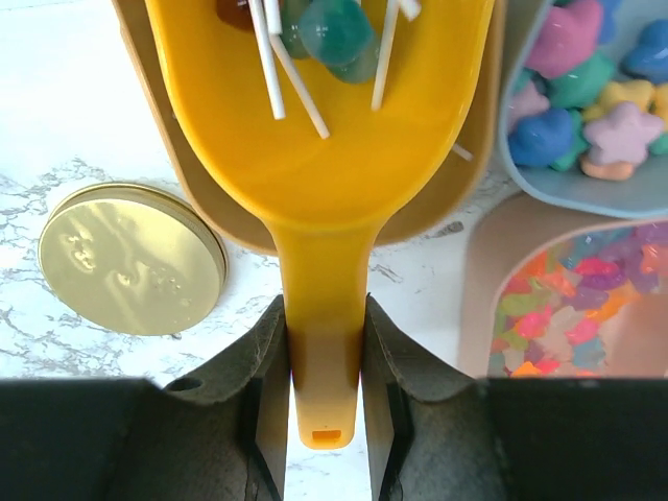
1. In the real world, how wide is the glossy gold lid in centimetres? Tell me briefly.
About 8.1 centimeters.
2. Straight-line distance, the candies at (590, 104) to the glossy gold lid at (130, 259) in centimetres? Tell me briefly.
Roughly 20.3 centimeters.
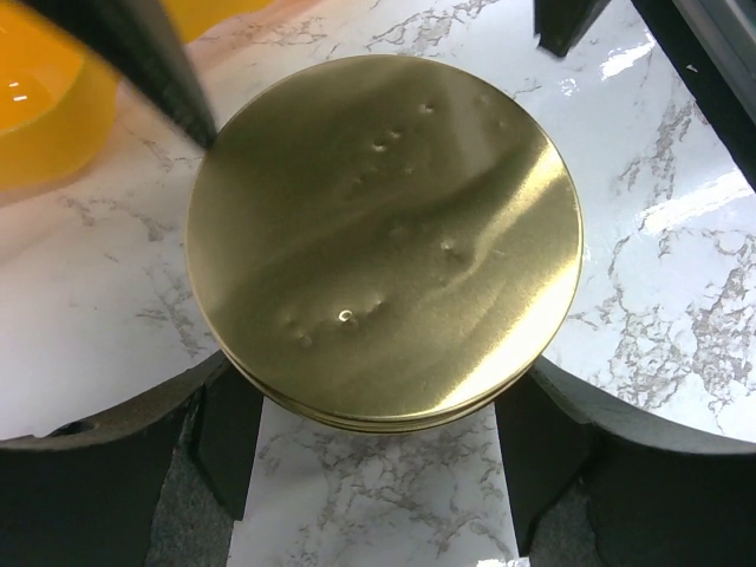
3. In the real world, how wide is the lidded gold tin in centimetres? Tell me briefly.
About 8.1 centimeters.
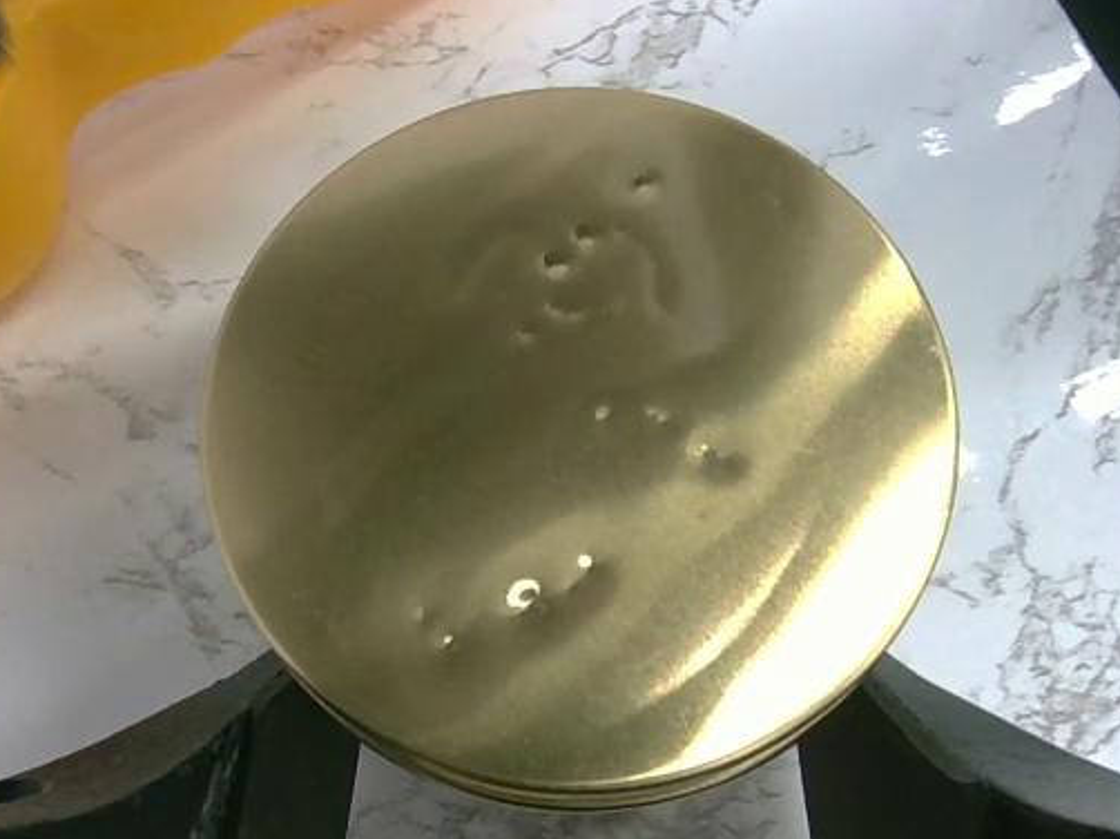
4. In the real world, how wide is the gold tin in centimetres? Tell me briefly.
About 8.0 centimeters.
